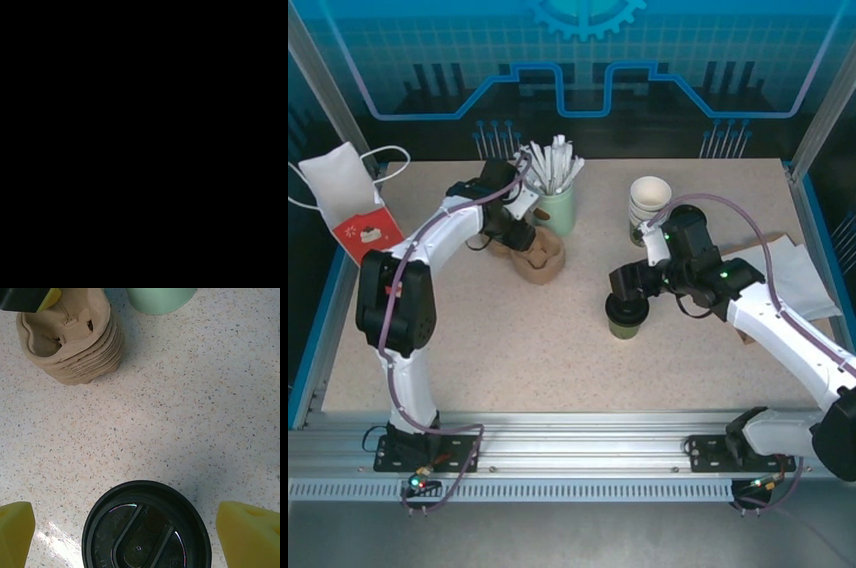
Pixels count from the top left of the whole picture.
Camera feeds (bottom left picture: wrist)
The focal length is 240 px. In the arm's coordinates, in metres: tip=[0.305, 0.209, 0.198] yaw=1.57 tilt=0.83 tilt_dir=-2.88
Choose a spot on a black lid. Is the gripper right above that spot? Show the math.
Black lid: at (145, 528)
Spot straight below the gripper: (151, 511)
Error right in the image ≈ -0.005 m
Error up in the image ≈ -0.011 m
Image right, in the arm's axes = (cos(yaw), sin(yaw)) = (cos(1.57), sin(1.57)) = (0.001, 1.000)
Image up, in the arm's axes = (-sin(yaw), cos(yaw)) = (-1.000, 0.001)
Move = error right × image right + error up × image up = -0.005 × (0.001, 1.000) + (-0.011) × (-1.000, 0.001) = (0.011, -0.005) m
Target = tip + move = (0.305, 0.209) + (0.011, -0.005) = (0.316, 0.204) m
Distance to move = √(0.011² + (-0.005)²) = 0.012 m
Lined up (within 0.02 m)? 0.012 < 0.02, so yes
